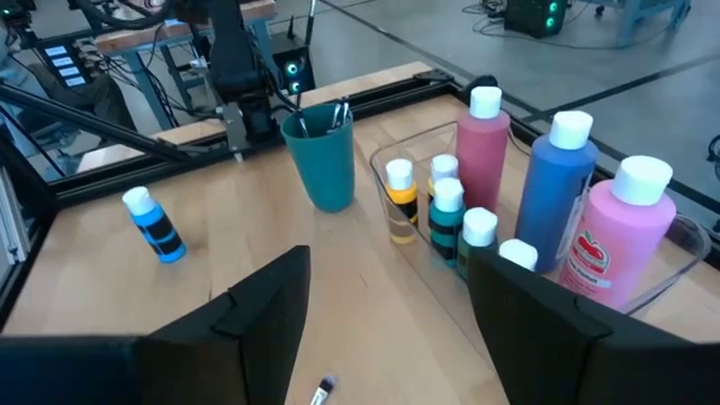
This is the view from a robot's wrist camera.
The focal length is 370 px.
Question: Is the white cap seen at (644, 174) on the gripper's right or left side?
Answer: Right!

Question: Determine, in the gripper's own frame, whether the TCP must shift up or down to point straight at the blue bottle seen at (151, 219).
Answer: The gripper should go down.

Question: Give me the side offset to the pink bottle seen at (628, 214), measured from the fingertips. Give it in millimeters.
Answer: From here, 166 mm to the right.

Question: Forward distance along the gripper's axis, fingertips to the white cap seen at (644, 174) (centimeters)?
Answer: About 12.3 cm.

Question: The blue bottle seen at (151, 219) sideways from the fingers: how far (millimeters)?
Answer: Probably 246 mm to the left.

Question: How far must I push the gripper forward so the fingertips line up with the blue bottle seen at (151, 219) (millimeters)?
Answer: Close to 283 mm.

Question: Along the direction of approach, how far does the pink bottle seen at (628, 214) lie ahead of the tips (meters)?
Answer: Something like 0.123 m.

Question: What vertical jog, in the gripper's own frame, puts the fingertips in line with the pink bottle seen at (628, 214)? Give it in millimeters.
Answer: Move the gripper 36 mm down.

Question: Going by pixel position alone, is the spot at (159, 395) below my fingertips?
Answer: Yes.

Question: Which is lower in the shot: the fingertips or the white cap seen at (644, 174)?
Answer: In the shot, the fingertips appear lower than the white cap seen at (644, 174).

